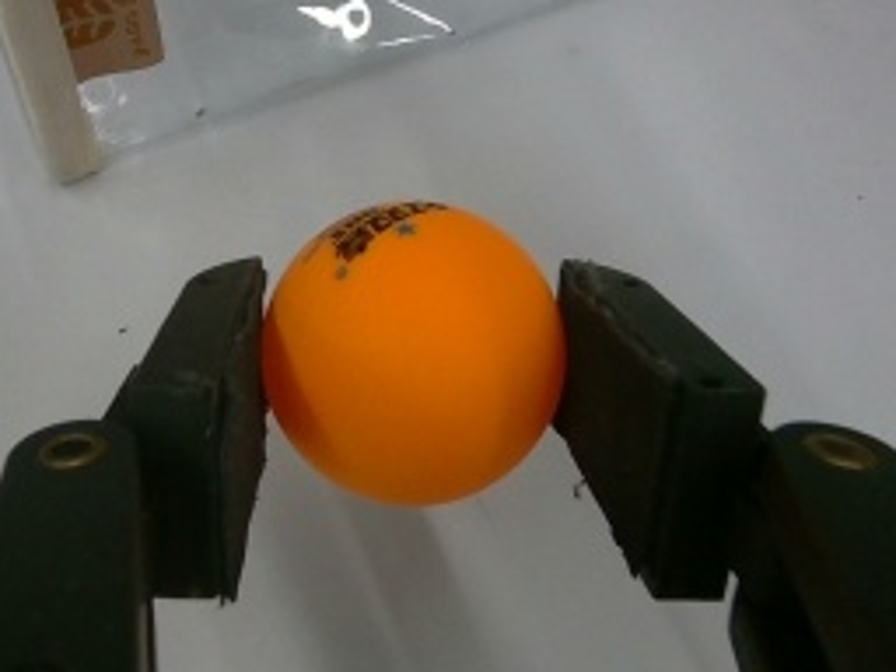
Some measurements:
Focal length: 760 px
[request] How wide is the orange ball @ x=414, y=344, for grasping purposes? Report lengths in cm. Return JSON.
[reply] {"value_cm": 3}
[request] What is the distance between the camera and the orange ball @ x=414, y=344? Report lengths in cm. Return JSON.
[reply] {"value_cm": 7}
